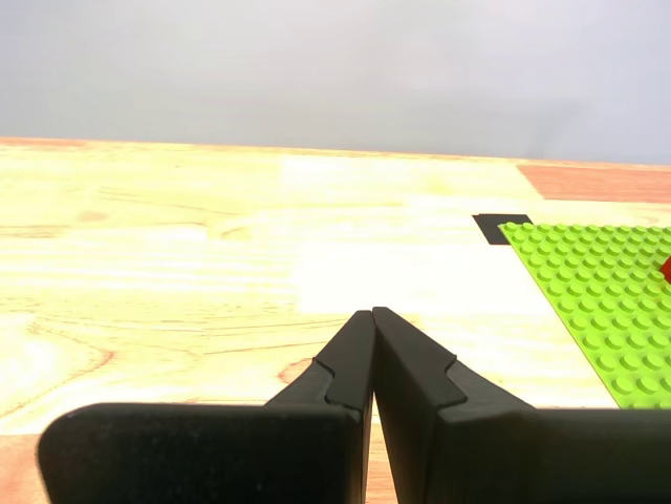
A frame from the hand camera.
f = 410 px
**Question:** How far from the camera would you say the point at 467,230 is, in mm? Number only.
**Answer:** 357

**Question:** What's the camera's distance to the point at 618,207, in mm? Number only.
**Answer:** 417

**Question:** Given 400mm, is the point at 215,335 nearer the camera than that? (yes/no)
**Answer:** Yes.

**Question:** Give me the range from the camera to the point at 544,131. (in mm) Number only.
**Answer:** 1032

**Question:** What distance separates the point at 580,212 from the camera, in mm? Number only.
**Answer:** 400

**Question:** Estimate the camera's range to the point at 402,284. (in mm) Number only.
**Answer:** 296

**Question:** distance camera the point at 134,382
(in mm) Number only.
**Answer:** 218

